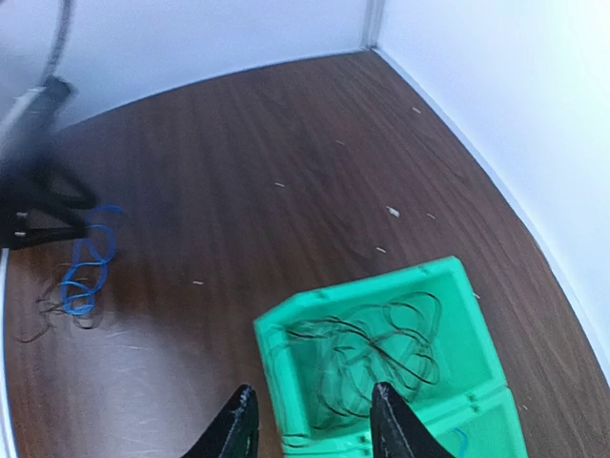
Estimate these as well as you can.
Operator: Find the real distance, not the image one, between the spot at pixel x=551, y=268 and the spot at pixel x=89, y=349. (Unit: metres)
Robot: roughly 0.570 m
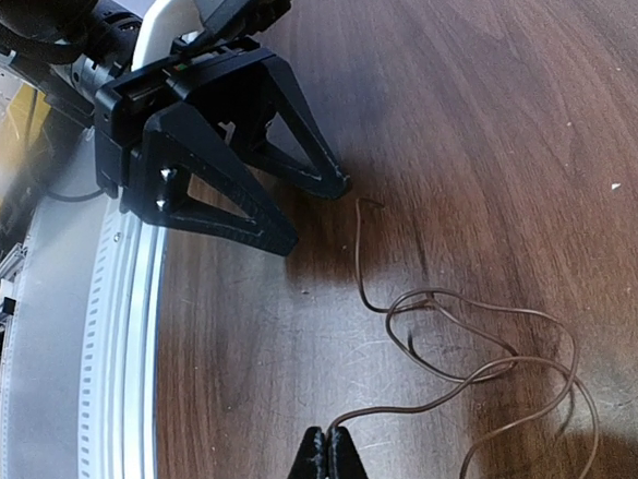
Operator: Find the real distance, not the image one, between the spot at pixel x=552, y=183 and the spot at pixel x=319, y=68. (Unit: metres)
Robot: roughly 0.185 m
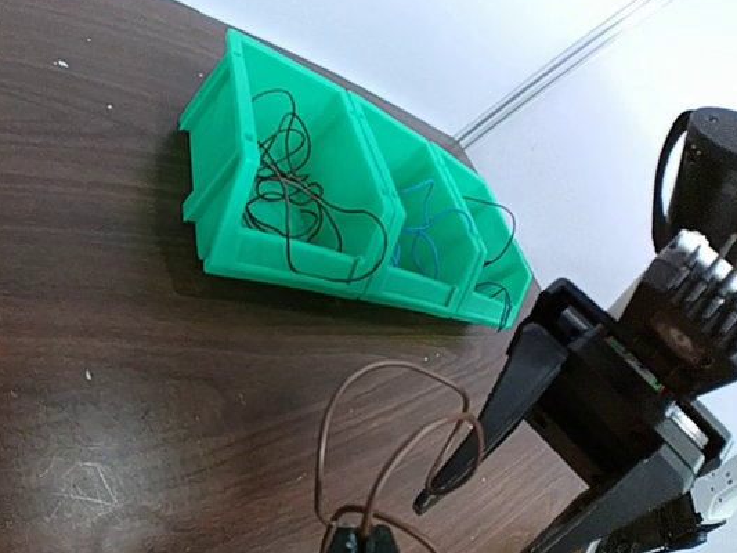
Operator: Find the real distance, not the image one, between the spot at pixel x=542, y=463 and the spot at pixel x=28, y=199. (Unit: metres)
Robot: roughly 0.522 m
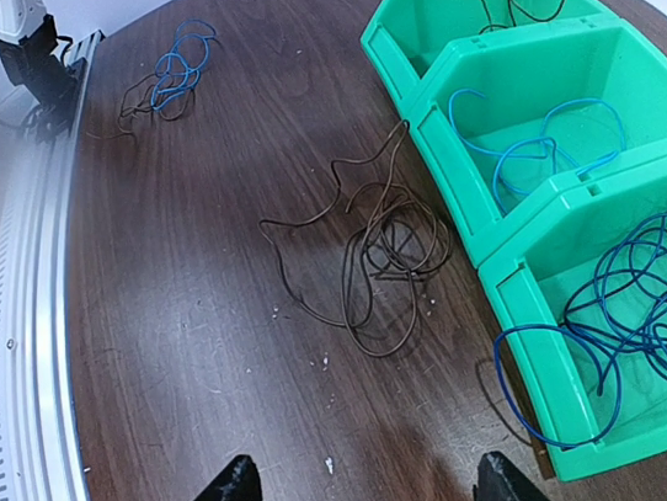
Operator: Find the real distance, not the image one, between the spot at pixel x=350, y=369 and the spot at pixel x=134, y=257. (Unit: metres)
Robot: roughly 0.203 m
